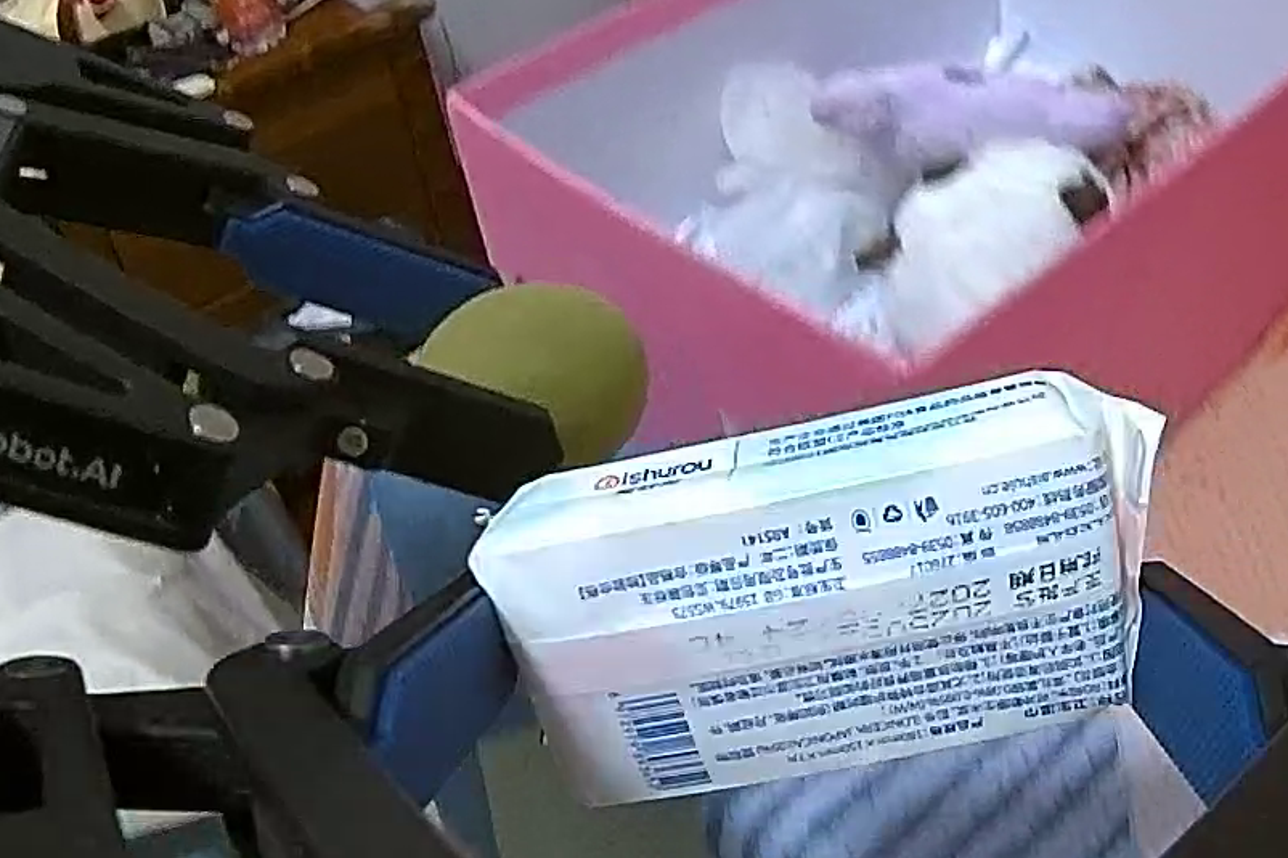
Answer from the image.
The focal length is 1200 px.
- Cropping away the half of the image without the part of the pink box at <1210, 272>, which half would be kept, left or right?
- Right.
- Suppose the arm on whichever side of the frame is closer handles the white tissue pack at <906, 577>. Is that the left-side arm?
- No.
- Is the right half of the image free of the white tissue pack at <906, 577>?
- No.
